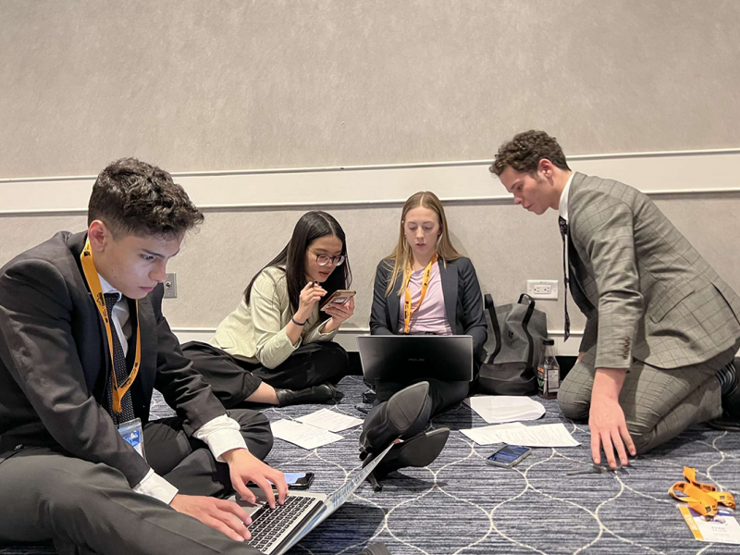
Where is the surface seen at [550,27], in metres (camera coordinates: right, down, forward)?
(0.97, -1.34, 3.24)

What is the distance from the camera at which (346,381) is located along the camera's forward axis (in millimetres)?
3400

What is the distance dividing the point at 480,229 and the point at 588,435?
4.36ft

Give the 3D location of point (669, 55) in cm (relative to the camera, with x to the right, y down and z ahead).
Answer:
(155, -115, 312)

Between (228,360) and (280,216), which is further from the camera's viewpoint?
(280,216)

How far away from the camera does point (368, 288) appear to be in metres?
3.54

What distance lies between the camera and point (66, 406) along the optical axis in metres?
1.35

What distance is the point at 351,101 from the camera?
3472 mm

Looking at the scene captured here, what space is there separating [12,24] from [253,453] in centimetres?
336

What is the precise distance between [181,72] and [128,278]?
8.49ft

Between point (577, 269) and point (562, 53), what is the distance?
1.41m

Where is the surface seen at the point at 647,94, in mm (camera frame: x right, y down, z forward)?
(1450, -956, 3158)

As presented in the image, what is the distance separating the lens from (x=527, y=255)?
334 centimetres

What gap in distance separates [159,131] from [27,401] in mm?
2589

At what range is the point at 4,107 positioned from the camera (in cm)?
386

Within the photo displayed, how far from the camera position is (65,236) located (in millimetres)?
1548

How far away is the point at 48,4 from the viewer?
377 cm

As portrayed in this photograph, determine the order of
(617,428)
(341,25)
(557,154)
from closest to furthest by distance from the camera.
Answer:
1. (617,428)
2. (557,154)
3. (341,25)

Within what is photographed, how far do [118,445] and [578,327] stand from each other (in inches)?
100

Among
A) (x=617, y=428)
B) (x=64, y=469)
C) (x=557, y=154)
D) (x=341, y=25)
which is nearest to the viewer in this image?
(x=64, y=469)

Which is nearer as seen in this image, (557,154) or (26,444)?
(26,444)

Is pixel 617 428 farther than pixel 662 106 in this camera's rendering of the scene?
No

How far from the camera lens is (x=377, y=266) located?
3.35 metres
